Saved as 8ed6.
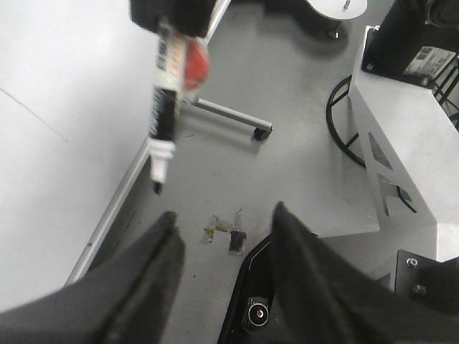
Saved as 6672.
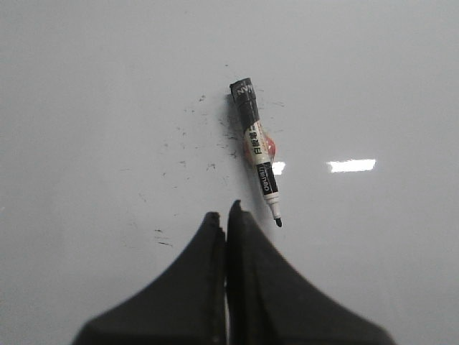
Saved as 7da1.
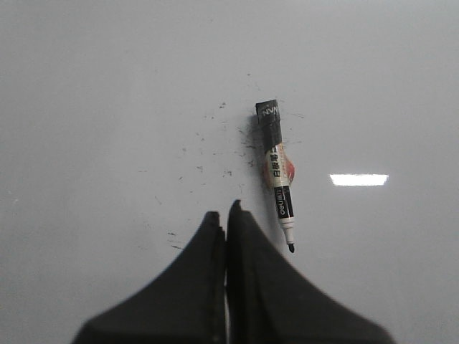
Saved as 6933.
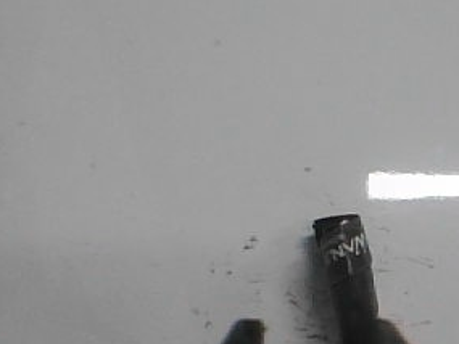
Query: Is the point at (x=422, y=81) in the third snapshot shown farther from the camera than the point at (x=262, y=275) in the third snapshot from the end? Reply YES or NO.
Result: YES
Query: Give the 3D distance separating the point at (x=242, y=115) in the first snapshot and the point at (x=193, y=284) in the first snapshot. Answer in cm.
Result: 56 centimetres
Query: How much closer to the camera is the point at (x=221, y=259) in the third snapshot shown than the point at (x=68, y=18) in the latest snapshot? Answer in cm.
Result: 26 centimetres
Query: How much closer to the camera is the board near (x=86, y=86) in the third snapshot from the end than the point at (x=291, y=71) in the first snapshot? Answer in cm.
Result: 109 centimetres
